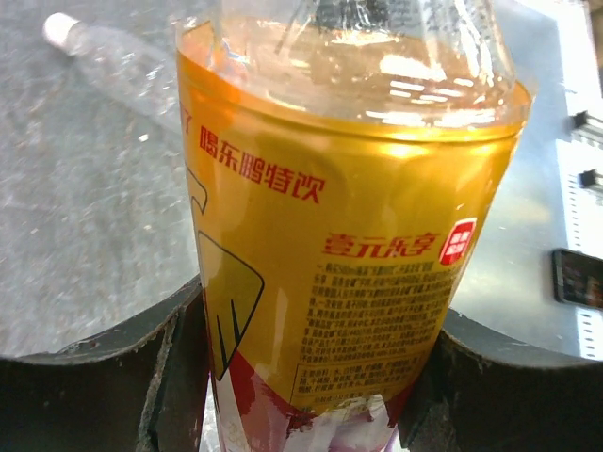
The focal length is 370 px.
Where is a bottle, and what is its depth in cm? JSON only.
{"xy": [352, 127], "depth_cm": 5.4}
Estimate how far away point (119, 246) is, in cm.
35.6
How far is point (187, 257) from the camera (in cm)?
37.5
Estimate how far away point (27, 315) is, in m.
0.32
